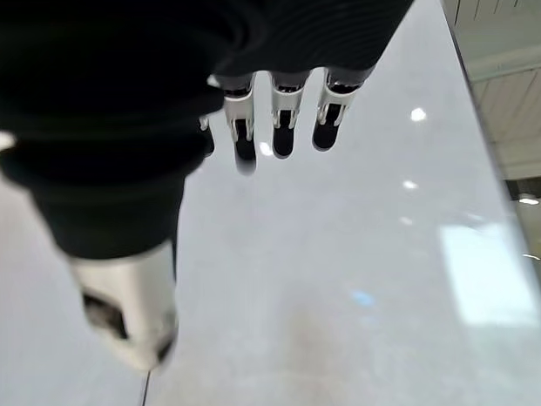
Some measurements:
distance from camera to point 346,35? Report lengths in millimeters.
77
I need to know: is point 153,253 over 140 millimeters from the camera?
no
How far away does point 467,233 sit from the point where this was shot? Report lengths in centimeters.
44.0
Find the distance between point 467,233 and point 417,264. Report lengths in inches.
3.5
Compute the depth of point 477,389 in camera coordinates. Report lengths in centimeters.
36.5
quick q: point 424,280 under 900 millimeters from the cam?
yes
